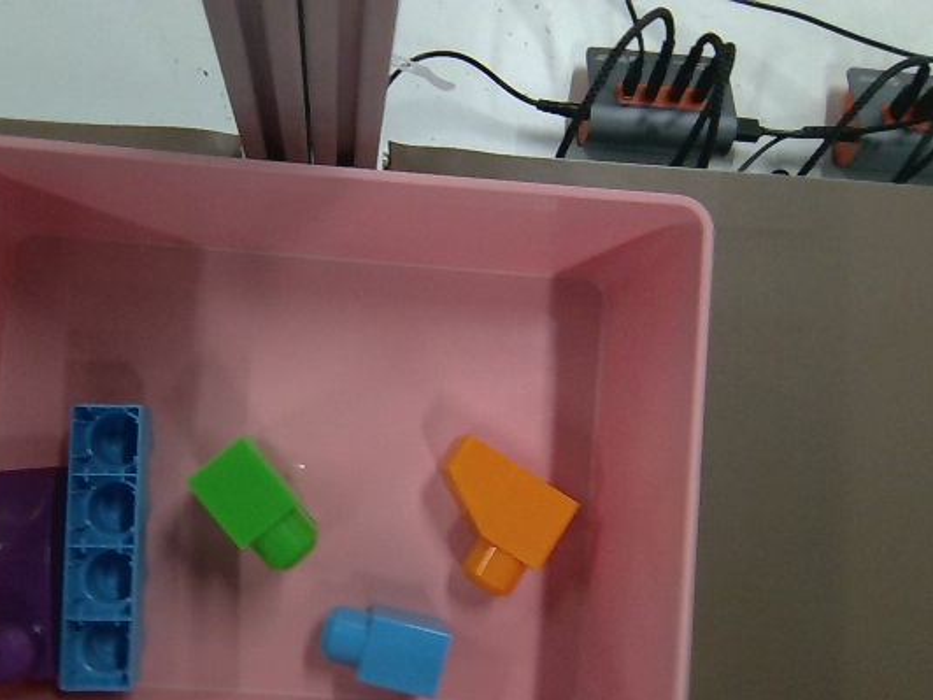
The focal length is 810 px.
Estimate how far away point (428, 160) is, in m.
0.422
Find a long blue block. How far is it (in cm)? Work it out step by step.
Pixel: (109, 434)
Edge pixels: (98, 690), (112, 406)
Apparent size = sqrt((112 - 98)^2 + (690 - 406)^2) = 284 px
True size ≈ 12.7 cm
Distance from the camera = focal length * true size / apparent size = 810 * 12.7 / 284 = 36.2 cm
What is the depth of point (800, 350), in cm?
42.4
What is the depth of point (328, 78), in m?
0.297
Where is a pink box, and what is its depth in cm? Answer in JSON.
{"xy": [355, 320], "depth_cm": 41.3}
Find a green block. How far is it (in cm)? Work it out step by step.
Pixel: (239, 486)
Edge pixels: (215, 459), (299, 558)
Apparent size = sqrt((299 - 215)^2 + (558 - 459)^2) = 130 px
True size ≈ 5.9 cm
Distance from the camera = focal length * true size / apparent size = 810 * 5.9 / 130 = 36.8 cm
